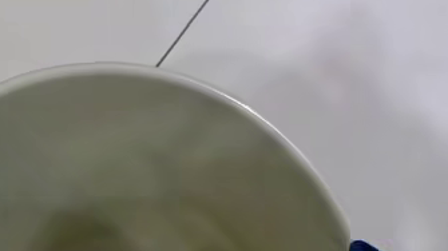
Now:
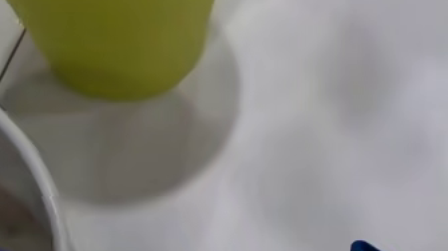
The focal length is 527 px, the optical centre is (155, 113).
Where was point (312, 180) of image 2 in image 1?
out of view
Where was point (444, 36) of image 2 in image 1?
out of view
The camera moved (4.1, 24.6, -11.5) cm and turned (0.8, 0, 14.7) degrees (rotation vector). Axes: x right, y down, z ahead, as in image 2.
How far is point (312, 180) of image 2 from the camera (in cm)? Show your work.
Match in image 1: out of view, so can't triangulate
Estimated depth ≈ 44.0 cm
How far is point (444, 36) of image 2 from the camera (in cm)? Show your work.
Match in image 1: out of view, so can't triangulate
Estimated depth ≈ 49.2 cm
